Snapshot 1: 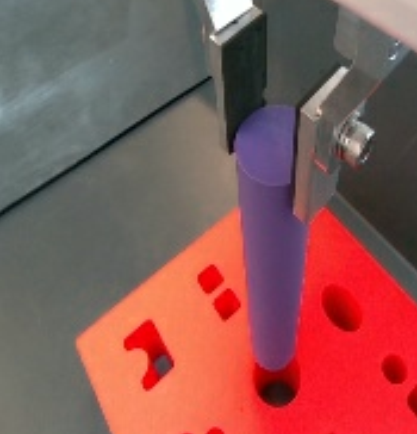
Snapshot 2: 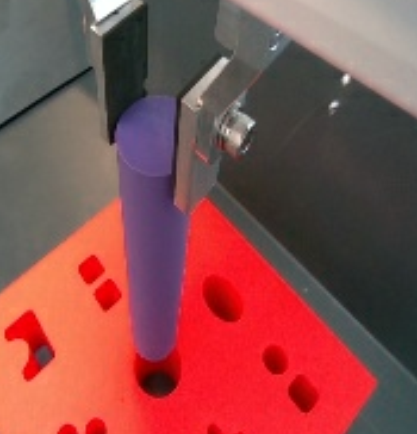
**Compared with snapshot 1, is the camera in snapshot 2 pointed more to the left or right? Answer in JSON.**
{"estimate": "right"}

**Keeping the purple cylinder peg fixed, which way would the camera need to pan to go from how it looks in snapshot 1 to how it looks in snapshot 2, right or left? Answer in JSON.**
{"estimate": "right"}

